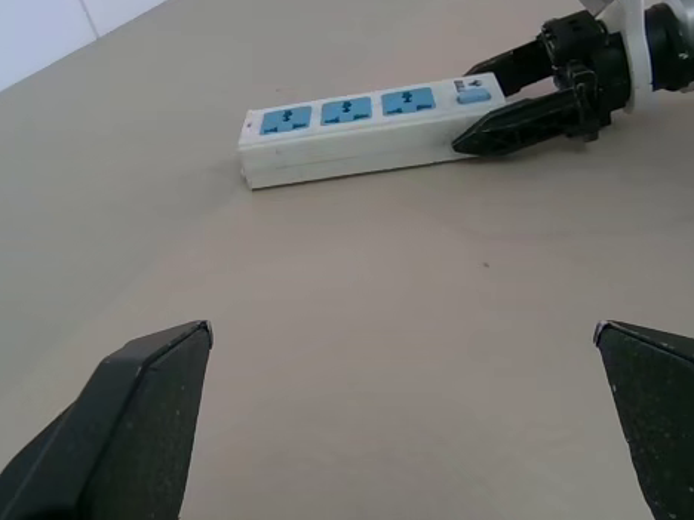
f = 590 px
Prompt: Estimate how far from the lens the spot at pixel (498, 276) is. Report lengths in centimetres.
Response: Depth: 30.9 centimetres.

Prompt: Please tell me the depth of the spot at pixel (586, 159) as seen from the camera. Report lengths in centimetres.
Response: Depth: 37.2 centimetres.

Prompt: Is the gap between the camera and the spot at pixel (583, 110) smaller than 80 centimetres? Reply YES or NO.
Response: YES

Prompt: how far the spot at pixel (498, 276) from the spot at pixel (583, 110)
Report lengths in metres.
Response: Approximately 0.122 metres.

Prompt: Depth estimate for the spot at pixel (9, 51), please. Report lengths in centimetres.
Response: Depth: 65.1 centimetres.

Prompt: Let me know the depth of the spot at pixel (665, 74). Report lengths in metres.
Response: It's roughly 0.352 metres from the lens.

